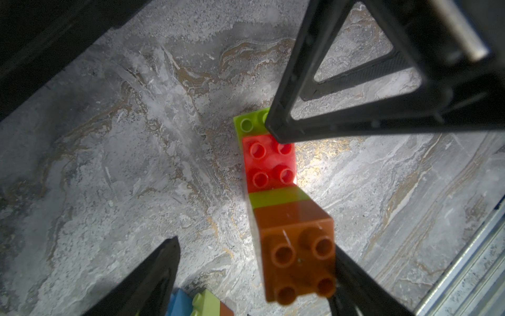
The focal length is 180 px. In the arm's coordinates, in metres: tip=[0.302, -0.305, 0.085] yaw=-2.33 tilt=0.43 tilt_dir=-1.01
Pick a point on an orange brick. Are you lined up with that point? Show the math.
Orange brick: pixel (295, 225)
Going straight down, the gripper lands at: (248, 249)
Gap right in the image ≈ 0.016 m
Gap up in the image ≈ 0.022 m
Image right, in the arm's axes = (cos(yaw), sin(yaw)) = (cos(-2.33), sin(-2.33)) = (-0.688, -0.725)
Image up, in the arm's axes = (-sin(yaw), cos(yaw)) = (0.725, -0.688)
Move = gap right · image right + gap up · image up = 0.016 · (-0.688, -0.725) + 0.022 · (0.725, -0.688) = (0.005, -0.027) m
Target = tip + move = (0.302, -0.305) + (0.005, -0.027) = (0.307, -0.332) m
Length of the move = √(0.005² + (-0.027)²) = 0.027 m
Lined up (within 0.02 m)? 0.027 ≥ 0.02, so no
